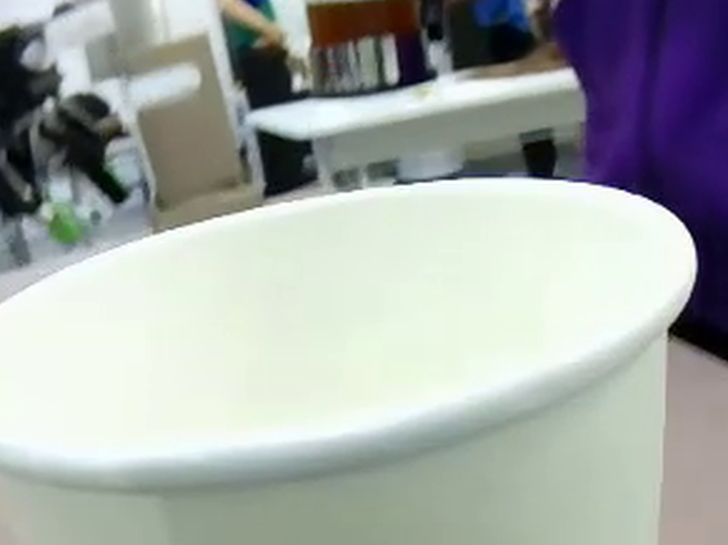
**Is it pixel (293, 73) or pixel (236, 463) that's farther from the camera?
Options: pixel (293, 73) | pixel (236, 463)**
pixel (293, 73)

**Range to the cup at (343, 541)?
Options: 0.03 m | 0.06 m**
0.06 m

**Of pixel (679, 163) and pixel (401, 493), which has the smaller depth?
Options: pixel (401, 493) | pixel (679, 163)**
pixel (401, 493)

**I'd like to know the distance between pixel (401, 493) and pixel (253, 73).
Options: 7.64 m | 4.83 m**
4.83 m

